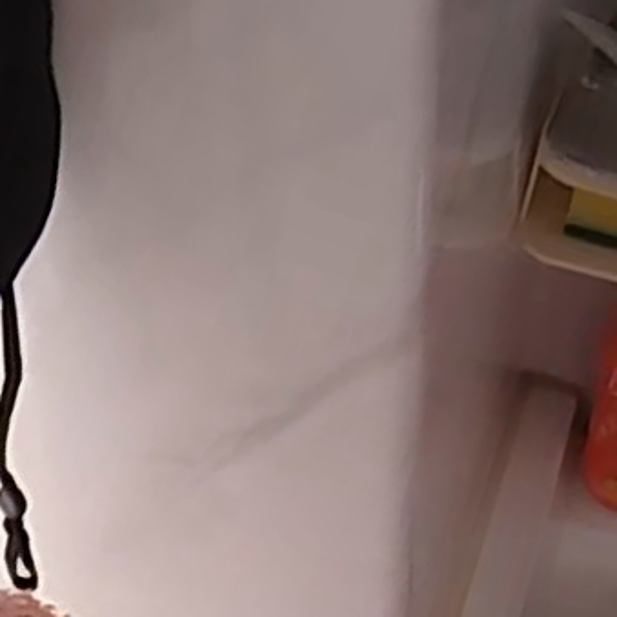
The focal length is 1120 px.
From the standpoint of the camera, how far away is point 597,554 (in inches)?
20.42

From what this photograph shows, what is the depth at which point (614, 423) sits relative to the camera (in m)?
0.495

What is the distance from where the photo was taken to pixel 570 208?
0.408 m

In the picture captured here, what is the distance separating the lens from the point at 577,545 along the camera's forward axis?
20.50 inches

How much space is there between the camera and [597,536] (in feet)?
1.706

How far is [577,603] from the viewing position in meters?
0.524

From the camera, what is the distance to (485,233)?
16.66 inches

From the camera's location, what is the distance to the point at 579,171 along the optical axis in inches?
15.12

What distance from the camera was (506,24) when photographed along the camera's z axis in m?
0.389
